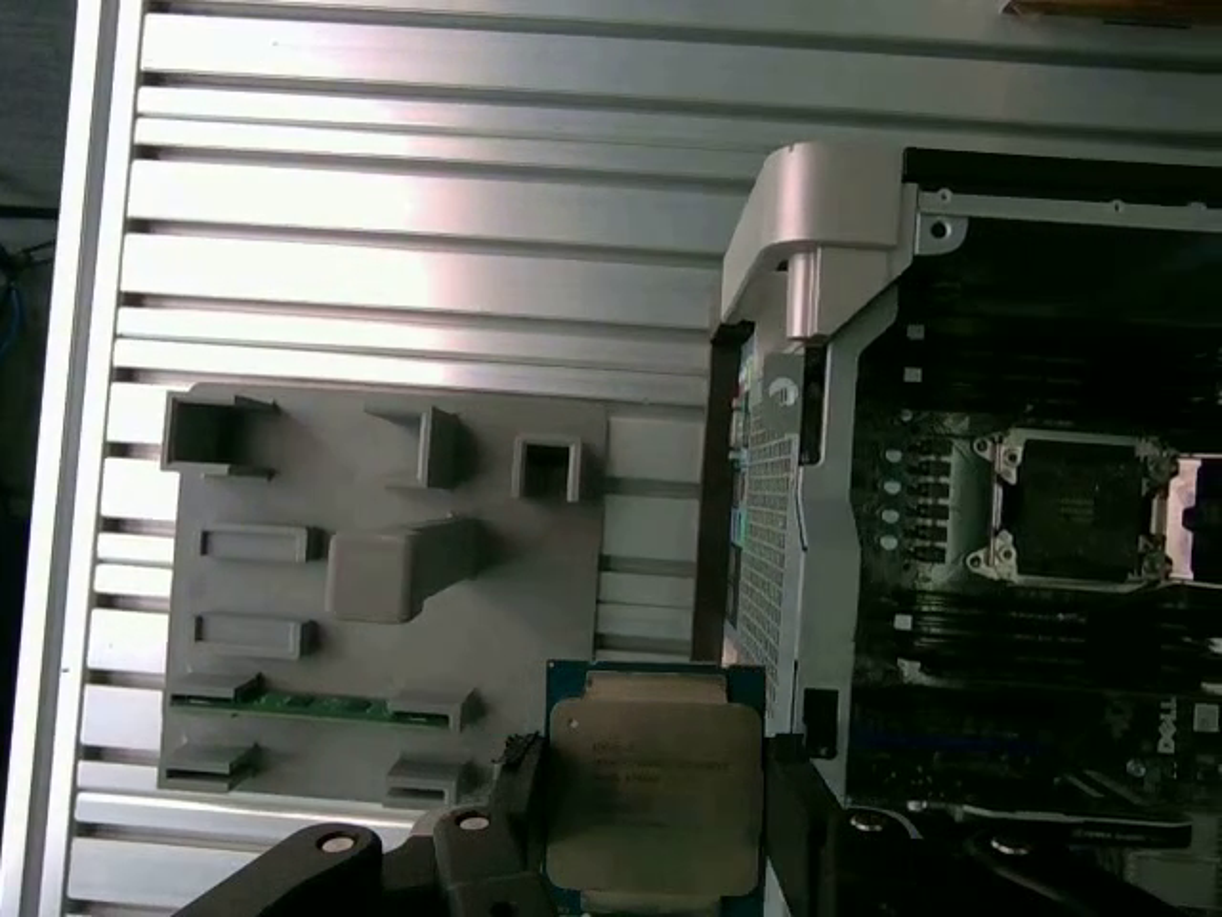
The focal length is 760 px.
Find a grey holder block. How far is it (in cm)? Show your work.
Position in the image: (384, 574)
Opposite edges: (397, 530), (408, 619)
Size in pixels = √((408 − 397)² + (619 − 530)²) = 90 px
Actual size ≈ 2.9 cm
Depth = focal length × actual size ÷ size in pixels = 760 × 2.9 ÷ 90 = 24.5 cm
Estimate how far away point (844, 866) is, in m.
0.10
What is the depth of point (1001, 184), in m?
0.22
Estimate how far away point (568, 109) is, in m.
0.40
